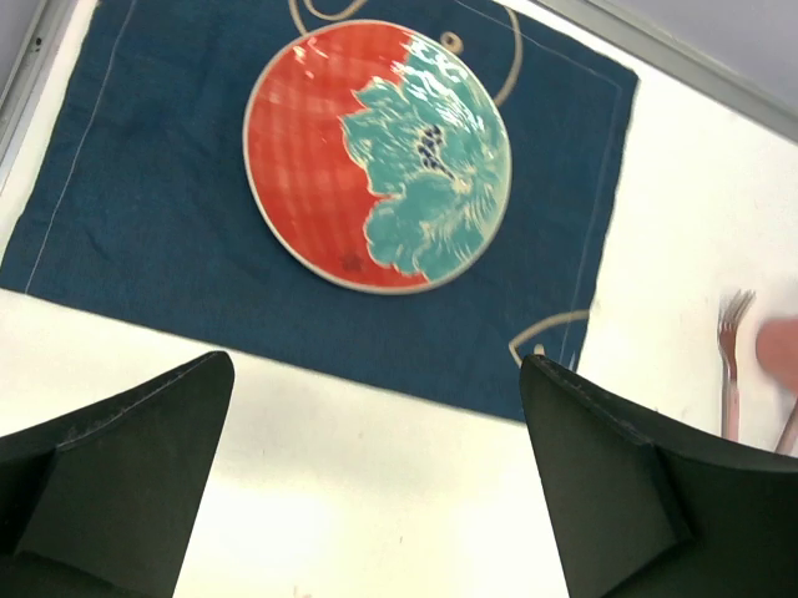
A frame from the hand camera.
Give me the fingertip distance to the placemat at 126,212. approximately 28.7 centimeters
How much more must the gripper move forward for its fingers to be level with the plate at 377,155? approximately 26.5 centimeters
